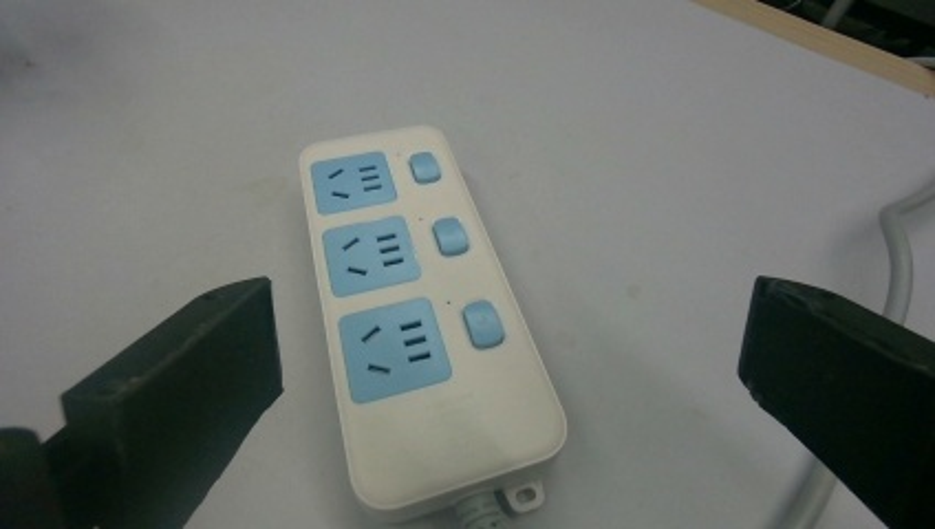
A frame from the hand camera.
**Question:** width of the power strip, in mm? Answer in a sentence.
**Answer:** The power strip is approximately 68 millimeters in width.

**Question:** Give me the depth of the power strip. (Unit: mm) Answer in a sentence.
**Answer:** The power strip is at a depth of 153 millimeters.

